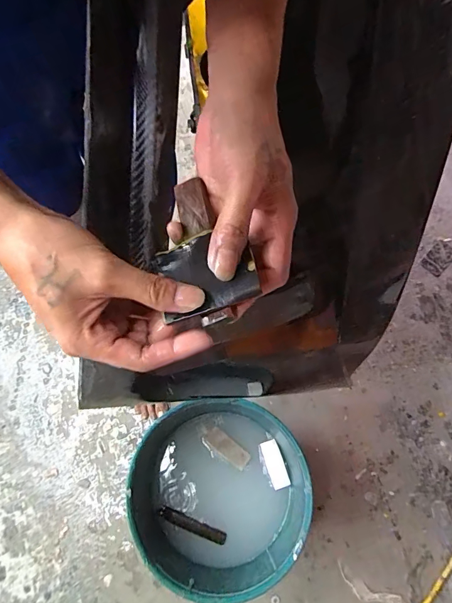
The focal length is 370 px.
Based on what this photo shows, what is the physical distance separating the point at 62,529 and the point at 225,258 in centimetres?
94.2

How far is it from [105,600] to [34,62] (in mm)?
1025

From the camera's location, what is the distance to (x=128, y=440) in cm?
95.4

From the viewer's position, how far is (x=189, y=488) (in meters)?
0.75

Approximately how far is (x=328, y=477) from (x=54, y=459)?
68.5 cm

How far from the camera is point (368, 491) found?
0.91m

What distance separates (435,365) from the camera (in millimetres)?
1030

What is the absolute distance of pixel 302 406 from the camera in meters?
0.99

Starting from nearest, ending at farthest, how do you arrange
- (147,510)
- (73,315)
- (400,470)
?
(73,315), (147,510), (400,470)

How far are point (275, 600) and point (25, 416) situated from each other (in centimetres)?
75.0

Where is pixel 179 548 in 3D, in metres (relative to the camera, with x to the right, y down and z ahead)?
(-0.087, 0.458, 0.695)

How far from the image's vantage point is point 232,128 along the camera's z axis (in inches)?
9.12

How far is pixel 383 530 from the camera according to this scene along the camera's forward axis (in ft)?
2.90

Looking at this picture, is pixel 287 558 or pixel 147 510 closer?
pixel 287 558

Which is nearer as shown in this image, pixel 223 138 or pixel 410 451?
pixel 223 138

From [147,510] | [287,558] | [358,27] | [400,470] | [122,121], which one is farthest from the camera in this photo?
[400,470]

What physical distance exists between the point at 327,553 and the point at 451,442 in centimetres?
41.5

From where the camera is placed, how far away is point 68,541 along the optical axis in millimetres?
874

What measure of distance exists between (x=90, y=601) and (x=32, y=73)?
101.6 centimetres

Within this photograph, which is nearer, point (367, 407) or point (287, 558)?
point (287, 558)

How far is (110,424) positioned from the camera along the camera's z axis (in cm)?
96.4

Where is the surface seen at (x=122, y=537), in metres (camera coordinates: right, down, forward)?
(-0.245, 0.558, 0.882)

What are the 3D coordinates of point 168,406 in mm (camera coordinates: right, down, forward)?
(-147, 268, 959)
